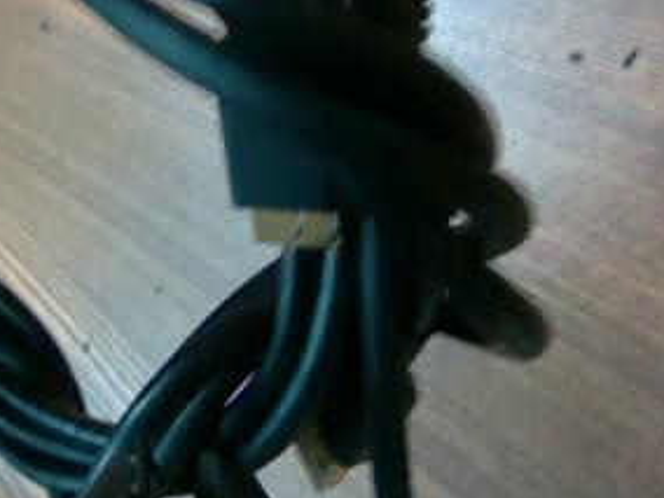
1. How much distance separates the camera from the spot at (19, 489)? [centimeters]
38.2 centimeters.
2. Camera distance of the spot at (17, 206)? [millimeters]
It's about 422 millimeters away.
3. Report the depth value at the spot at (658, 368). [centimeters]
25.1 centimeters, roughly.
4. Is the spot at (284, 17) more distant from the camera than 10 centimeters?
nope
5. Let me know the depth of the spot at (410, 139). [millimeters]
It's roughly 80 millimeters from the lens.
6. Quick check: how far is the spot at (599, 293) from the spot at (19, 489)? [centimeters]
I get 29.7 centimeters.
